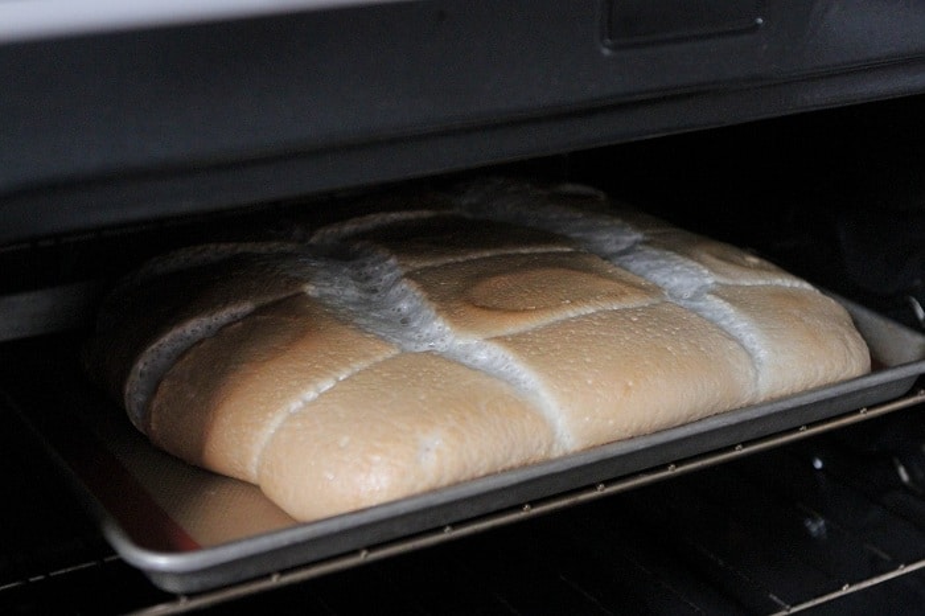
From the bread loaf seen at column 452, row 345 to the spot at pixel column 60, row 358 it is 256 millimeters.
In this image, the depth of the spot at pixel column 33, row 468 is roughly 1066 millimeters.
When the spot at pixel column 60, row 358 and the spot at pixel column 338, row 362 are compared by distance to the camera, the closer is the spot at pixel column 338, row 362.
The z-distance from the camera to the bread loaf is 953 millimeters.
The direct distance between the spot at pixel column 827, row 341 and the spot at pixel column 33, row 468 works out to 449 millimeters.
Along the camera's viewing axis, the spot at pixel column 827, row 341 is 1024 millimeters out.
